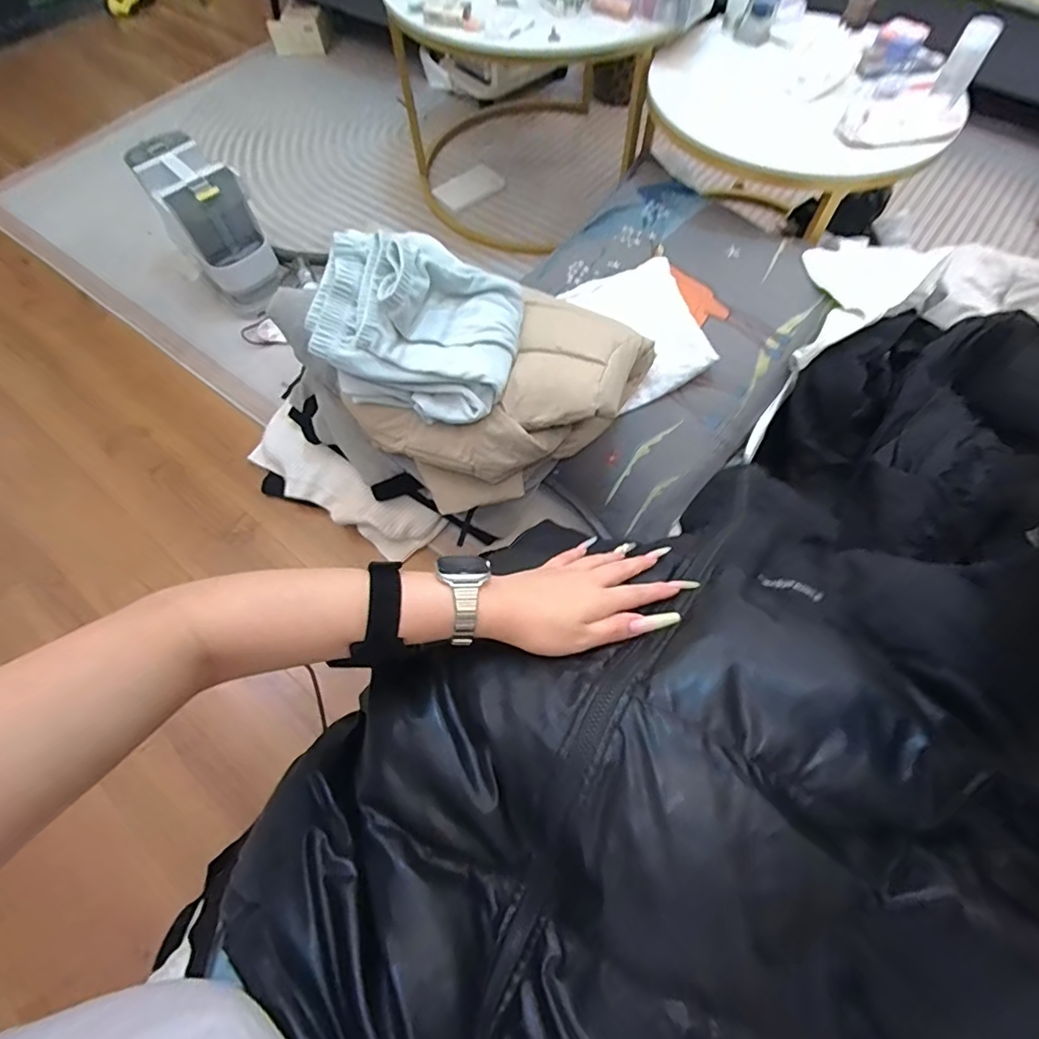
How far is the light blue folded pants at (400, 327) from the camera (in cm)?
70.0
